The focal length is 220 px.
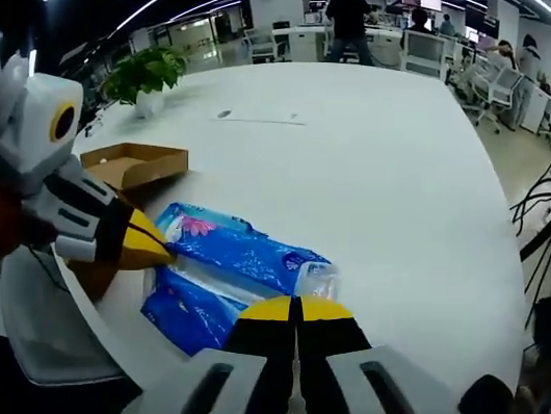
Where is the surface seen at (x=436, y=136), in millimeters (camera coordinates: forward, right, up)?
(373, 354, 156)

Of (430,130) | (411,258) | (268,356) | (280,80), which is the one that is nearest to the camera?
(268,356)

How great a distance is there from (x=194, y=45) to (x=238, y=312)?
681.1cm

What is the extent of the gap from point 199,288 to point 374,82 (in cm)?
78.3

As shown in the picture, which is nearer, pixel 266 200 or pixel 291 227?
pixel 291 227

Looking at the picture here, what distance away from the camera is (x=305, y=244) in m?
0.272

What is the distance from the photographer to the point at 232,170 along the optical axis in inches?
15.63

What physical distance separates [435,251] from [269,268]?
8.97 inches

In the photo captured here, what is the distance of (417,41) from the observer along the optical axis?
4.314 ft

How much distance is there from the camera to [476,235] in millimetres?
216

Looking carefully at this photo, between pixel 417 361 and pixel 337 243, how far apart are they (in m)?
0.177

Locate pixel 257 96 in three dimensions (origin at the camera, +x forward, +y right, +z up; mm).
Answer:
(635, -64, 352)

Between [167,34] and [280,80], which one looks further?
[167,34]

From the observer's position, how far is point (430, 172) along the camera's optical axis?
1.016 feet

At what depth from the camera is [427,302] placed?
0.188 meters

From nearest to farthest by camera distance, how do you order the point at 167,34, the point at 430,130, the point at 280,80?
the point at 430,130 < the point at 280,80 < the point at 167,34

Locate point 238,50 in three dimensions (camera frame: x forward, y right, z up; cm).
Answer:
(418.9, -96.8, 369.2)

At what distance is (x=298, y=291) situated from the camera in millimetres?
121

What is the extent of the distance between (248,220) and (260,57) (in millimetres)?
3523

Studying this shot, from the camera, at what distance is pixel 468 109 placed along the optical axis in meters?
1.825

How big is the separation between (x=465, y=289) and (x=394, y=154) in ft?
0.880

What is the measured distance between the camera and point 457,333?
15.0cm

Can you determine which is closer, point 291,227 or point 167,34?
point 291,227
